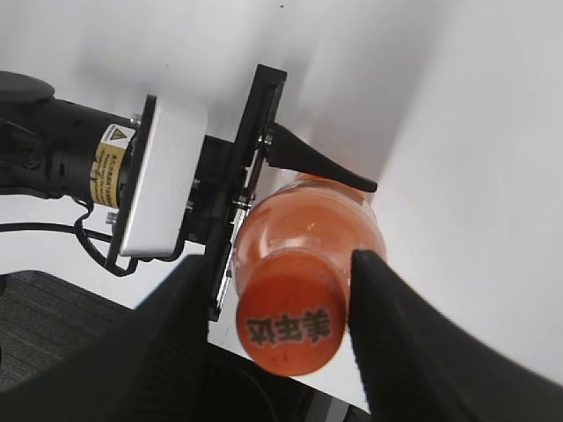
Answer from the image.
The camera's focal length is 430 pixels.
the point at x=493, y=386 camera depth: 0.062 m
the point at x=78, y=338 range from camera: 1.168 m
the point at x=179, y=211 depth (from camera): 0.187 m
